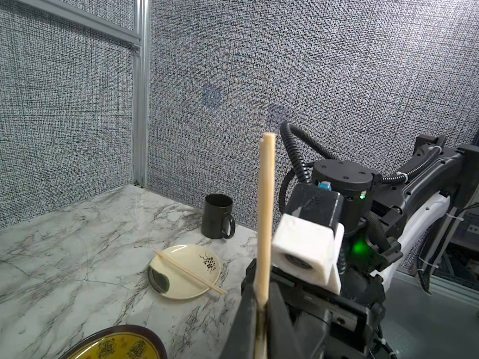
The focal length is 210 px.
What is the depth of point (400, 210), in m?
0.278
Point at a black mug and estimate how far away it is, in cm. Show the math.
Pixel: (215, 230)
Opposite edges: (202, 216), (232, 216)
Apparent size = 232 - 202 = 30 px
True size ≈ 8.3 cm
Depth = focal length · true size / apparent size = 210 · 8.3 / 30 = 58.1 cm
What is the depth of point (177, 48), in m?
0.690
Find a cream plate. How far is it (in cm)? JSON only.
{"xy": [168, 281], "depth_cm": 43.0}
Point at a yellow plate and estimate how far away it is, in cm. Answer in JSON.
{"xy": [124, 341], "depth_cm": 31.6}
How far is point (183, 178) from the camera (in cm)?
79.2
